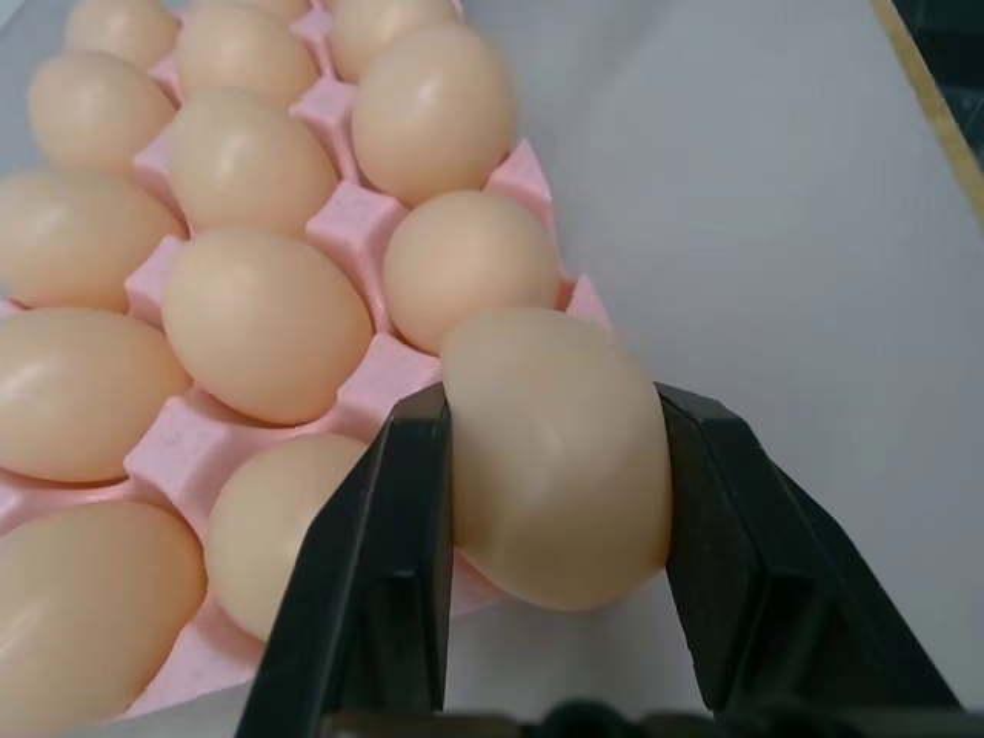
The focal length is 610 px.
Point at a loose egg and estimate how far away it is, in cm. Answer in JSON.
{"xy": [554, 452], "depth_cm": 8.0}
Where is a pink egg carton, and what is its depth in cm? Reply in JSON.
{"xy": [386, 371], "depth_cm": 11.7}
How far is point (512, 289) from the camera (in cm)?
11.2
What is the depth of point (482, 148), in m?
0.14
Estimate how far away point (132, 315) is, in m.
0.14
